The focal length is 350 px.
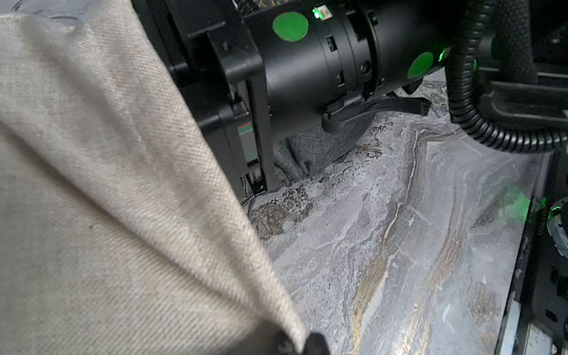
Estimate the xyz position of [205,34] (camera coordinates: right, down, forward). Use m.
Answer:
(-0.024, -0.041, 0.106)

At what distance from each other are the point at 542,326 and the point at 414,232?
0.385 feet

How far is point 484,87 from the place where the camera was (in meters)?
0.133

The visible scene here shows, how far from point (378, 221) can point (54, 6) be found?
350mm

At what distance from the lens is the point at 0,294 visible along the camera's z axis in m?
0.109

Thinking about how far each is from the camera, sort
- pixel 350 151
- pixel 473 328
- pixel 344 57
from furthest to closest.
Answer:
pixel 350 151
pixel 473 328
pixel 344 57

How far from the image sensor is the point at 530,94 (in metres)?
0.133

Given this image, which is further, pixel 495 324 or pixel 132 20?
pixel 495 324

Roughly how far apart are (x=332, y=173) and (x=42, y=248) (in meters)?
0.226

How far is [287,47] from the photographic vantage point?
5.05 inches

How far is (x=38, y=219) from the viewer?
0.367 ft

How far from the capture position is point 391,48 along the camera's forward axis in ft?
0.439

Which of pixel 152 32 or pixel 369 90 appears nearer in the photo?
pixel 152 32

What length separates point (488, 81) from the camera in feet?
0.435

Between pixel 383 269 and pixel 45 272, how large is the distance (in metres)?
0.225

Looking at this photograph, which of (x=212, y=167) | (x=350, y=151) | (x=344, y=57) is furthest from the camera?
(x=350, y=151)

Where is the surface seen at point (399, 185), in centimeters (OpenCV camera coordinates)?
(10.6, 0.6, 31.1)

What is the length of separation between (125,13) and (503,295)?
1.050 ft

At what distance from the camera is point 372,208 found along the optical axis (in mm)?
295

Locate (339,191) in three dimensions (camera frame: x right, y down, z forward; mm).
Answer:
(49, 10, 297)

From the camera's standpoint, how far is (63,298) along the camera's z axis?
0.109m

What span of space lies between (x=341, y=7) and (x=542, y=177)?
0.334 meters
